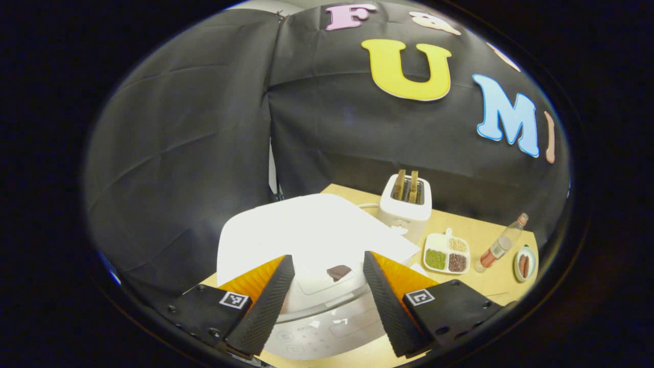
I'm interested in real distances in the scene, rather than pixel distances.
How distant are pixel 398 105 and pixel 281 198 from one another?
925 millimetres

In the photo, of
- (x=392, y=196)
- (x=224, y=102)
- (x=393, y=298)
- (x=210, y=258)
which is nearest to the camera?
(x=393, y=298)

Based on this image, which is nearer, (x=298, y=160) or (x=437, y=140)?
(x=437, y=140)

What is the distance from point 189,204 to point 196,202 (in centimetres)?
4.1

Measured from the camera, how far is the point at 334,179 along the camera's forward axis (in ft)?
2.628

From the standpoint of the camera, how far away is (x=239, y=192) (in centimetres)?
77.2

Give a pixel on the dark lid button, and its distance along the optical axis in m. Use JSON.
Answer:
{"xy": [339, 271], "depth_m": 0.148}

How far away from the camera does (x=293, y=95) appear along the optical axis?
26.04 inches

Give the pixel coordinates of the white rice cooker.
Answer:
(312, 235)

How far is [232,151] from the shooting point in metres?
0.677

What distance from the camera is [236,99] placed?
59.1cm

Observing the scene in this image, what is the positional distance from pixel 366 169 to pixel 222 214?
748mm

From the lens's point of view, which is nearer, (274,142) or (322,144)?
(322,144)

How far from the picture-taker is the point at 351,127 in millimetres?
619

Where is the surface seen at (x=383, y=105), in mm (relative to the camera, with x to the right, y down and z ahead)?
(209, -342, 510)

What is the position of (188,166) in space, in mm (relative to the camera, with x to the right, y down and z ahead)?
(-582, -95, 494)

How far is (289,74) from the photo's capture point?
23.84 inches

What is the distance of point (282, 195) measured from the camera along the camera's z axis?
1083 mm

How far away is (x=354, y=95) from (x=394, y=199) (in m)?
0.471
